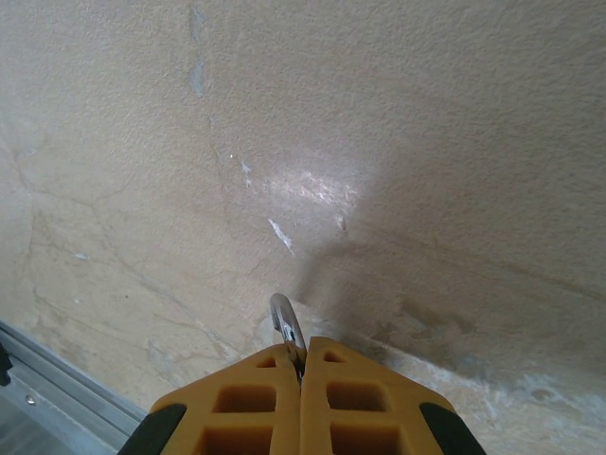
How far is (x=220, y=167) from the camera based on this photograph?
100mm

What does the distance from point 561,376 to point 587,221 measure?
36mm

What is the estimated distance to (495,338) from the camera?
3.25 inches

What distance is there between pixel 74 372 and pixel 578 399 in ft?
0.861

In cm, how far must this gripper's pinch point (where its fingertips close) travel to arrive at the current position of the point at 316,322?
1.6

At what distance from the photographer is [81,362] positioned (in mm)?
220

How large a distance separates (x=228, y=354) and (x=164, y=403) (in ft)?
0.247

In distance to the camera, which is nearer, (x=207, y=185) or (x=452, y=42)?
(x=452, y=42)

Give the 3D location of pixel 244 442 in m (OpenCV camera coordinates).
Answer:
(-0.009, 0.036, 0.061)

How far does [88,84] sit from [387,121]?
0.093 m

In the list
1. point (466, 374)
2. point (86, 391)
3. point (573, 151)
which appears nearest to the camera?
point (573, 151)

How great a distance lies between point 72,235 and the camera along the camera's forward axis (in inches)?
6.21

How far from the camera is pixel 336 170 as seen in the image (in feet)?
0.275

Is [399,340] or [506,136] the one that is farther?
[399,340]

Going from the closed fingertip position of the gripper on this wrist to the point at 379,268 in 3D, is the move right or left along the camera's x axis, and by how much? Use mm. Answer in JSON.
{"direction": "right", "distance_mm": 18}

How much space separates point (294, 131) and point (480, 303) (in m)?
0.056

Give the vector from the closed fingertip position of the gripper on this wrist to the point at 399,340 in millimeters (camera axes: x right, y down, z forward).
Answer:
(25, -4, 2)

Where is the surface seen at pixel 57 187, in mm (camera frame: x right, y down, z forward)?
(-97, -15, 147)

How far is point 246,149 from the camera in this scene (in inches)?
3.69

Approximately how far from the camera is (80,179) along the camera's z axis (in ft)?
0.447

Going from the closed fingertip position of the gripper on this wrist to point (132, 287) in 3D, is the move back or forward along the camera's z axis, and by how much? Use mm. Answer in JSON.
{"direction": "forward", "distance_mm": 58}

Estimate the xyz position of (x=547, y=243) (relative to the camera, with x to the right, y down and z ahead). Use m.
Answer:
(0.046, 0.003, 0.069)

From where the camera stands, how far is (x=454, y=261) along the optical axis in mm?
80

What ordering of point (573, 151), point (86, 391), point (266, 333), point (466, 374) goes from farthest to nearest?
point (86, 391) > point (266, 333) > point (466, 374) > point (573, 151)

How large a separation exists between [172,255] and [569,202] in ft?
0.367

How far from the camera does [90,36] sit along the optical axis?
103 millimetres
